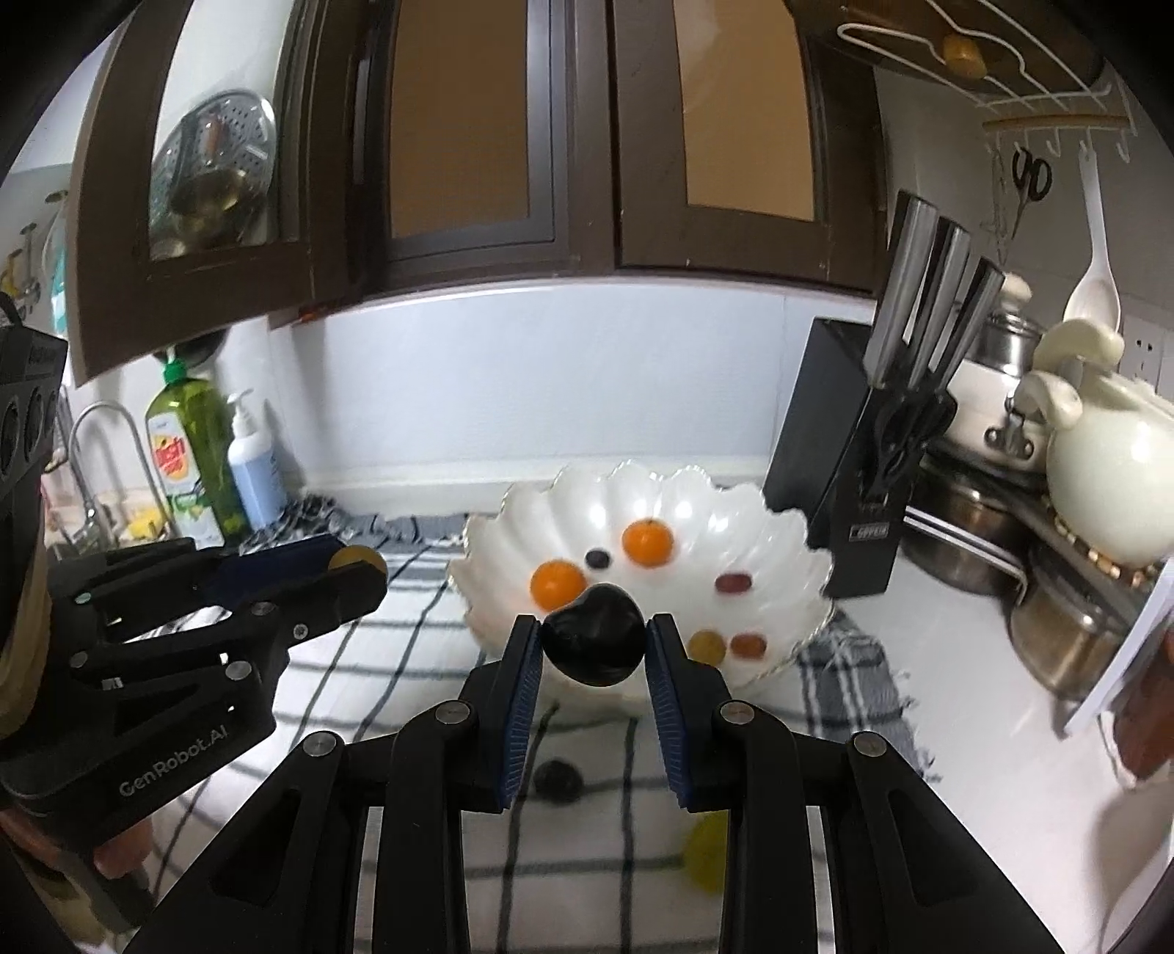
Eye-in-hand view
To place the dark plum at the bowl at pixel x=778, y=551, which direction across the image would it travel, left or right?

right

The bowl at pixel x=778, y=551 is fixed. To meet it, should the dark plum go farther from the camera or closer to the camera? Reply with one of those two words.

farther

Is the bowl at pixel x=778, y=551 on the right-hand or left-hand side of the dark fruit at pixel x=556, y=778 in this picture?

right

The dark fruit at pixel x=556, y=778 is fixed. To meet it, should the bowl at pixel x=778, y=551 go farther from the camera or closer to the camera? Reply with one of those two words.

closer

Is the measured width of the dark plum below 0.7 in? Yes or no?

No.

